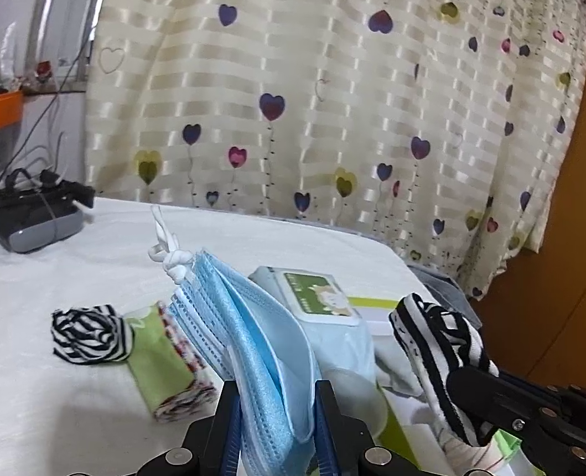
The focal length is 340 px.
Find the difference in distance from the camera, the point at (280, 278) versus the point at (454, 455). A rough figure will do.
12 cm

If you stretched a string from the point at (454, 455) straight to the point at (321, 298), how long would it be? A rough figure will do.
19 cm

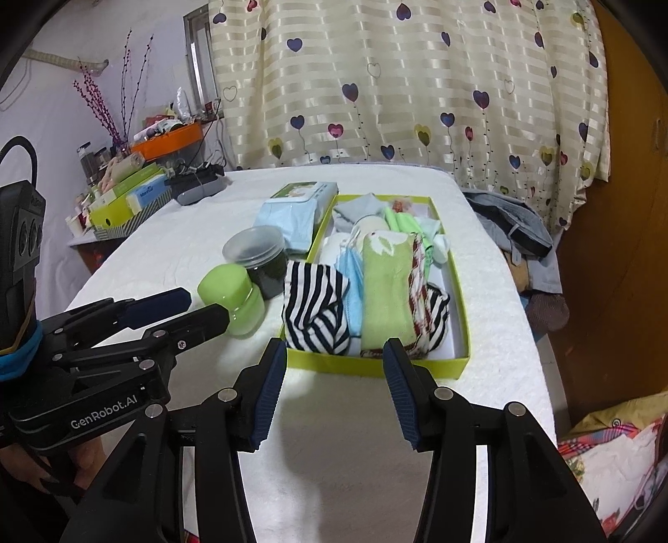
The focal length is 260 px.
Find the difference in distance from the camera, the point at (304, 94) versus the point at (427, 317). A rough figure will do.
45 cm

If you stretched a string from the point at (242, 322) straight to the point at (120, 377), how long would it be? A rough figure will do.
16 cm

